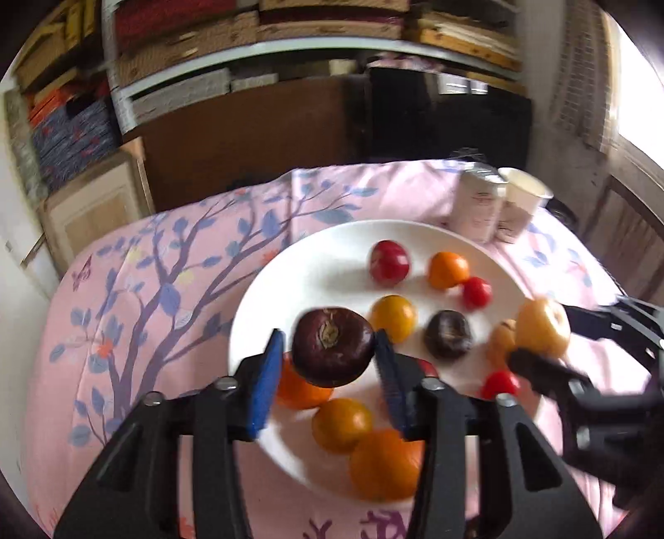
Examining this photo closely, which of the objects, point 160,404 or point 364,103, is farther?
point 364,103

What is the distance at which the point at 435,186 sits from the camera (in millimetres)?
375

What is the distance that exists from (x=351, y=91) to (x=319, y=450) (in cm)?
101.1

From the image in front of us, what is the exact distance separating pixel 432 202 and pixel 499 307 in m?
0.199

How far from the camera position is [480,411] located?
0.213ft

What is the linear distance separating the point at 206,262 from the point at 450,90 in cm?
104.7

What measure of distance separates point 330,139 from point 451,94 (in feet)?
1.760

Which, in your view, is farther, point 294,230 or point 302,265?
point 294,230

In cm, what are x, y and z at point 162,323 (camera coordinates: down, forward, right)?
(5.2, 21.9, -17.0)

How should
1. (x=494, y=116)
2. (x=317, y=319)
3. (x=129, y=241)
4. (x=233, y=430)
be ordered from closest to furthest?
(x=233, y=430) < (x=317, y=319) < (x=129, y=241) < (x=494, y=116)

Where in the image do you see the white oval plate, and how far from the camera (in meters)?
[291,265], 0.231 meters

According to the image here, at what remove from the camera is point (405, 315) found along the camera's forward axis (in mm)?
177

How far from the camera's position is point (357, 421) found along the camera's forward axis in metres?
0.125

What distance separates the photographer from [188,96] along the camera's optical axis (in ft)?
2.167

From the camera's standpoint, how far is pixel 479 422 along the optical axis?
0.062 metres

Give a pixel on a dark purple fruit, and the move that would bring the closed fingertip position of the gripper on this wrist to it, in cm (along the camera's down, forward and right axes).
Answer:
(332,346), offset (-0.3, -2.3, 0.2)

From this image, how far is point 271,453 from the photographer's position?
0.383 feet

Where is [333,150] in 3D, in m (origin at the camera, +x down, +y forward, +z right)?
(-0.469, 0.894, 0.018)

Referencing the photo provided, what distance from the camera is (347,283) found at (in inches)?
9.38
